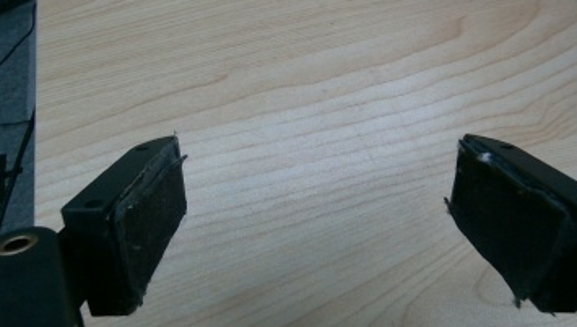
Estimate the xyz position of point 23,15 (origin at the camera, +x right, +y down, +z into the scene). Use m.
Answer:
(-0.816, -0.456, 1.096)

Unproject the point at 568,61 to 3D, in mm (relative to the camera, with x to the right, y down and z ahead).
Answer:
(143, -52, 177)

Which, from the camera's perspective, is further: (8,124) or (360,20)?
(8,124)

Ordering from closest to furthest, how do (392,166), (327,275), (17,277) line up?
(17,277), (327,275), (392,166)

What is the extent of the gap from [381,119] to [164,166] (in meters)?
0.102

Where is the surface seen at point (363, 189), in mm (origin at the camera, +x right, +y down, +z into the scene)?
(30, 11, 142)

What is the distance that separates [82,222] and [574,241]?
96 mm

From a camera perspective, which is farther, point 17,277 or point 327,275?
point 327,275

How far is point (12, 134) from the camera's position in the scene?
875 mm

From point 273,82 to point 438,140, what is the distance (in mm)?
80

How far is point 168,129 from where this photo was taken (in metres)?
0.158

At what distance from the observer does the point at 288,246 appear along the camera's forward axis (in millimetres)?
131

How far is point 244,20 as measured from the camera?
0.640ft

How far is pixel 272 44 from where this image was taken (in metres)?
0.185

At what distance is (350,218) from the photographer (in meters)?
0.136

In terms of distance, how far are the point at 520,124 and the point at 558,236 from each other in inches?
4.27

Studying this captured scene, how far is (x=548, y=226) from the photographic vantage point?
70 mm

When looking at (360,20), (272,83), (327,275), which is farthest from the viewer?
(360,20)

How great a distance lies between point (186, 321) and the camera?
118 millimetres

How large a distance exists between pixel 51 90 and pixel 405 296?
7.15 inches

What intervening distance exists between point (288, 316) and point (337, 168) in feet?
0.199

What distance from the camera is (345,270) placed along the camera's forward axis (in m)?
0.126
